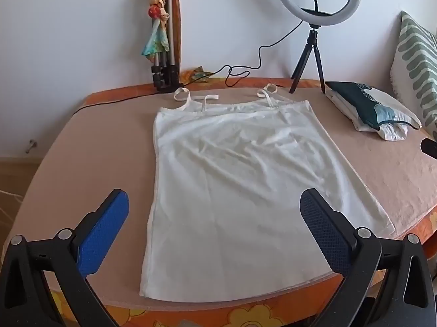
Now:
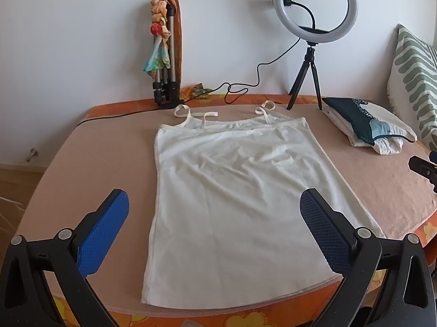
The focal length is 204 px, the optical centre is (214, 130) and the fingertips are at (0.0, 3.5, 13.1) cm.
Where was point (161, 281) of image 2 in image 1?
[160, 272]
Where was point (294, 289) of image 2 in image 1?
[301, 279]
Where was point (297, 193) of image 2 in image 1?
[302, 177]
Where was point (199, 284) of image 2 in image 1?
[201, 275]
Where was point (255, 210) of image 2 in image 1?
[259, 195]
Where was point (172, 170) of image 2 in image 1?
[172, 154]
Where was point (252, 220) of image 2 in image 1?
[256, 206]
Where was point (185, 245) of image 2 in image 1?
[186, 233]
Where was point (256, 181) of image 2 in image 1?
[260, 165]
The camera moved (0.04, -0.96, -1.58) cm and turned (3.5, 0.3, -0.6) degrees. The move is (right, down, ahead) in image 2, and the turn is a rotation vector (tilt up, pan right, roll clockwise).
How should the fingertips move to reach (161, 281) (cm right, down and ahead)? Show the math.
In image 1: (160, 272)
Lens distortion: too large to triangulate
Depth: about 19.1 cm
Right of the camera: about -6.4 cm
Down from the camera: about 18.3 cm
From the fingertips = (right, down, depth) - fingertips = (-6.4, 18.3, 19.1) - (0.0, 3.5, 13.1) = (-6.4, 14.8, 6.0) cm
Between the fingers? no
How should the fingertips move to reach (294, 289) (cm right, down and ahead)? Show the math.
In image 1: (301, 279)
Lens distortion: too large to triangulate
Depth: about 17.9 cm
Right of the camera: about 9.8 cm
Down from the camera: about 19.5 cm
From the fingertips = (right, down, depth) - fingertips = (9.8, 19.5, 17.9) - (0.0, 3.5, 13.1) = (9.8, 16.0, 4.8) cm
Between the fingers? no
